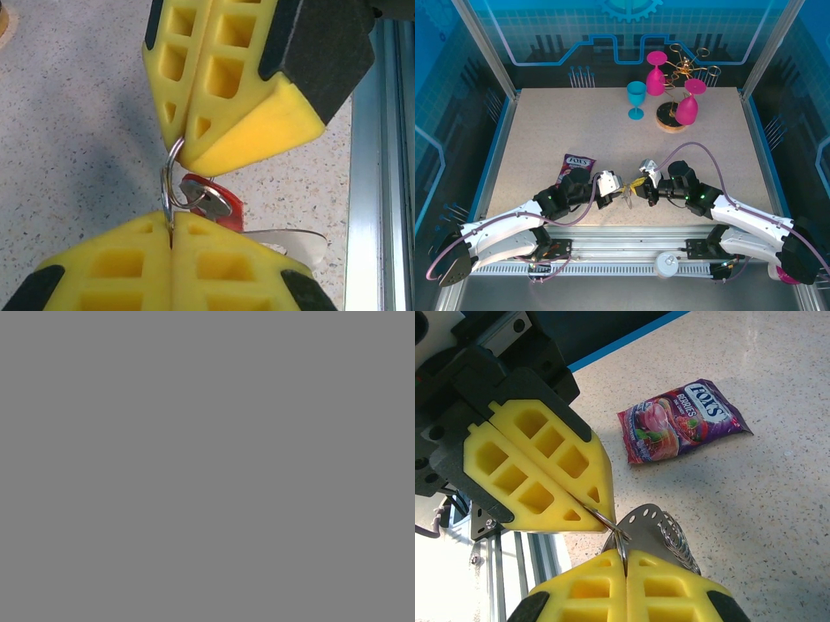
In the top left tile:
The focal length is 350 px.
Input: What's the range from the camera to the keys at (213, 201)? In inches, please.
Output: 4 inches
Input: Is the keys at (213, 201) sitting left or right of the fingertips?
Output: right
